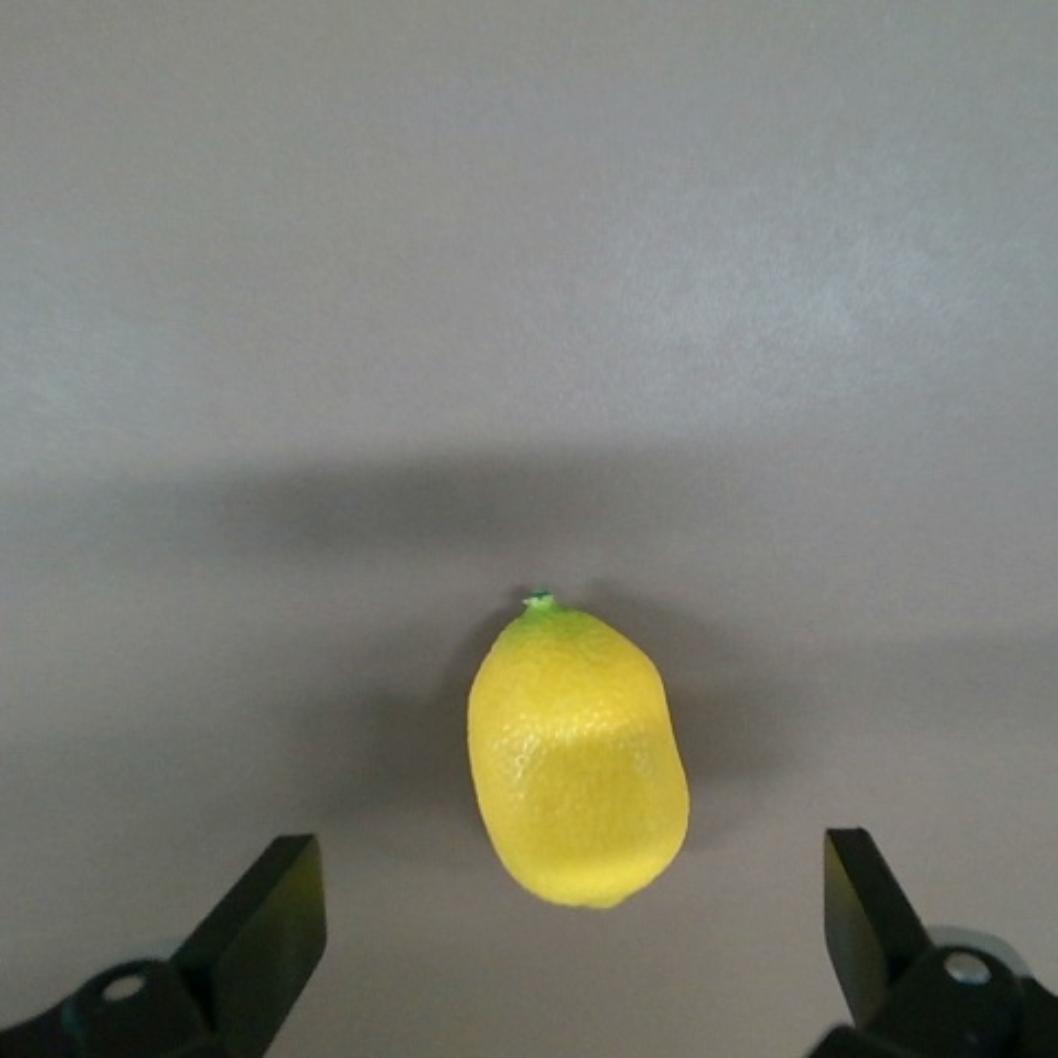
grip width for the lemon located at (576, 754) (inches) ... 2.2
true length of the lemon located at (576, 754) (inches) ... 3.7
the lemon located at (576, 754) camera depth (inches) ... 8.7
